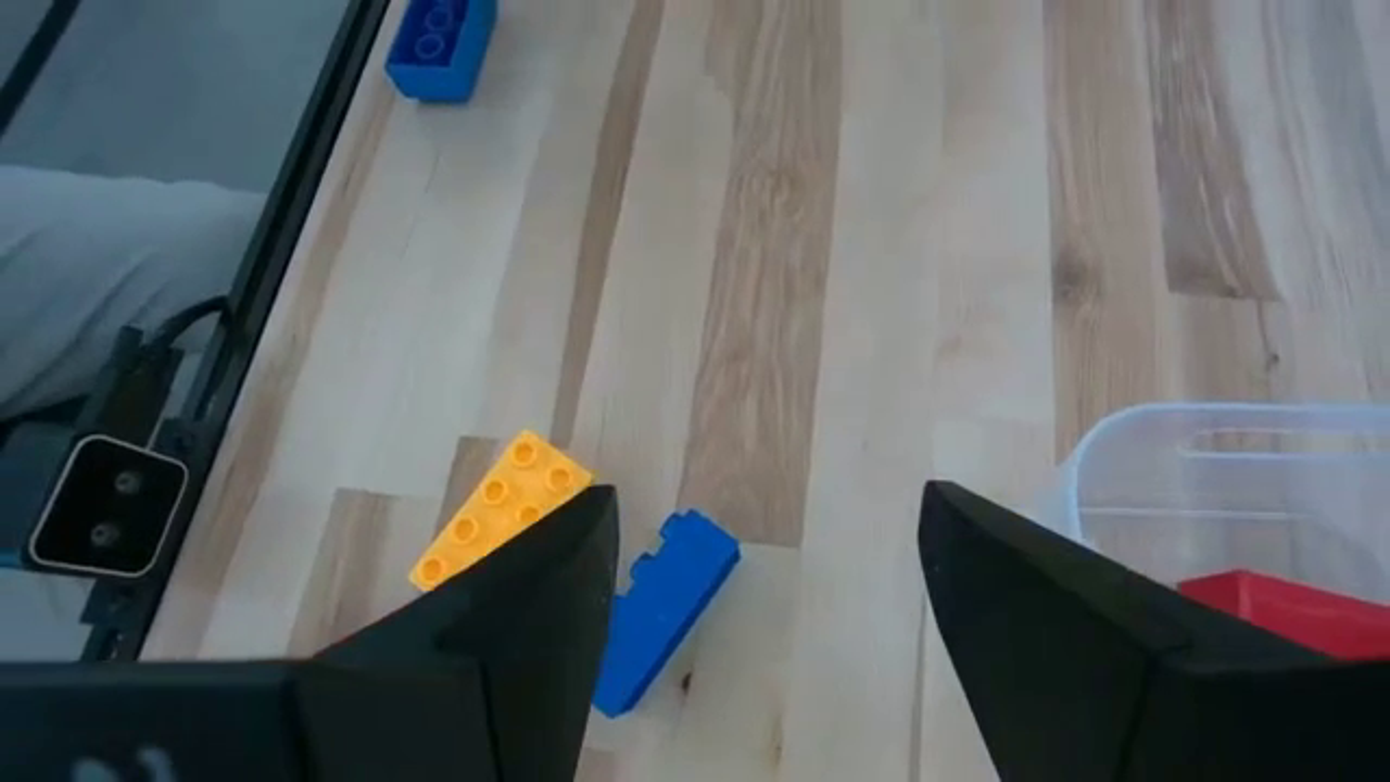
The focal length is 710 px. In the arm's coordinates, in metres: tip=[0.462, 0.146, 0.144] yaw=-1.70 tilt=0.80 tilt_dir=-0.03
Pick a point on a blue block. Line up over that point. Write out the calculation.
Blue block: pixel (663, 609)
Spot straight below the gripper: (779, 626)
Offset right in the image ≈ -0.035 m
Offset up in the image ≈ 0.001 m
Image right, in the arm's axes = (cos(yaw), sin(yaw)) = (cos(-1.70), sin(-1.70)) = (-0.129, -0.992)
Image up, in the arm's axes = (-sin(yaw), cos(yaw)) = (0.992, -0.129)
Move = offset right * image right + offset up * image up = -0.035 * (-0.129, -0.992) + 0.001 * (0.992, -0.129) = (0.006, 0.035) m
Goal = tip + move = (0.462, 0.146) + (0.006, 0.035) = (0.468, 0.181) m
Distance to move = sqrt(0.006^2 + 0.035^2) = 0.036 m
Lined up already (within 0.02 m)? 0.036 >= 0.02, so no
